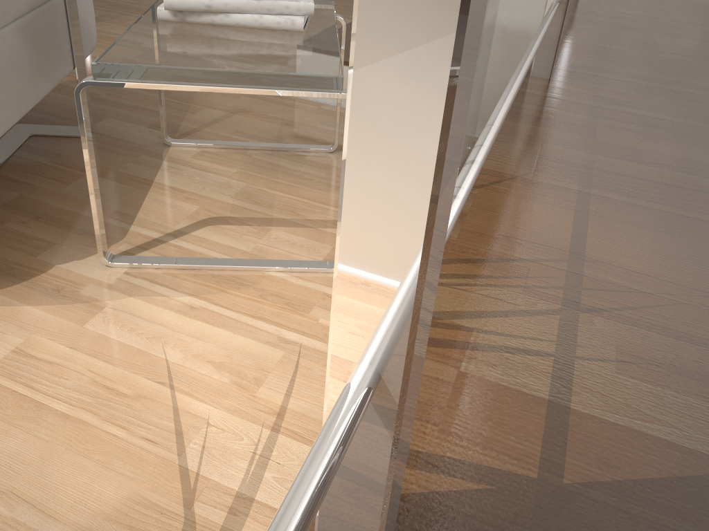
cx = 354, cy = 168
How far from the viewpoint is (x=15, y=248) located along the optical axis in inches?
46.0

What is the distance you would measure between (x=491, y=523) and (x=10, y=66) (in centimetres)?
122

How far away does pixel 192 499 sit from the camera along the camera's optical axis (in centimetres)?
75

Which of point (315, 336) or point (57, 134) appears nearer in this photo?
point (315, 336)

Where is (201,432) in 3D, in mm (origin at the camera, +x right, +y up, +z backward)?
(-211, -365, -837)

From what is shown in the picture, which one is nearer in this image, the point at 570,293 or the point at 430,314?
the point at 430,314

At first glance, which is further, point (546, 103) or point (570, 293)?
point (546, 103)

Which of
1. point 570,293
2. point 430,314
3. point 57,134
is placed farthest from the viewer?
point 57,134

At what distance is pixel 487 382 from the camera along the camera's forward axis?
362mm

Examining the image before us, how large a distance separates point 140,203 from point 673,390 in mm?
1182

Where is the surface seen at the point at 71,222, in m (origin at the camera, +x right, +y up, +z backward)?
(-0.59, -0.11, -1.26)

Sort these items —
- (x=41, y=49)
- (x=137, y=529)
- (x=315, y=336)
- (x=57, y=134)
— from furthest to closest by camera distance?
(x=57, y=134) > (x=41, y=49) > (x=315, y=336) > (x=137, y=529)

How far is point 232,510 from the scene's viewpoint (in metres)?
0.74

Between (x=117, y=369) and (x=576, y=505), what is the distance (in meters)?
0.80

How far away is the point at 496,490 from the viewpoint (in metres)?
0.30

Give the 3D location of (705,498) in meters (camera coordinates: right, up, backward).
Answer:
(0.18, -0.17, -0.30)

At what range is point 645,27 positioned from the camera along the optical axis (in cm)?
124

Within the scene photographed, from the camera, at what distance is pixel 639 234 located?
0.52 metres

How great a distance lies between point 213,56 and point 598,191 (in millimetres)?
682

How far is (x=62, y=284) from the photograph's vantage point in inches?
42.8

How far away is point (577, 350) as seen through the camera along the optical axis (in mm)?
392

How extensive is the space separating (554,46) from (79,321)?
2.85 ft

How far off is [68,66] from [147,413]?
955 millimetres
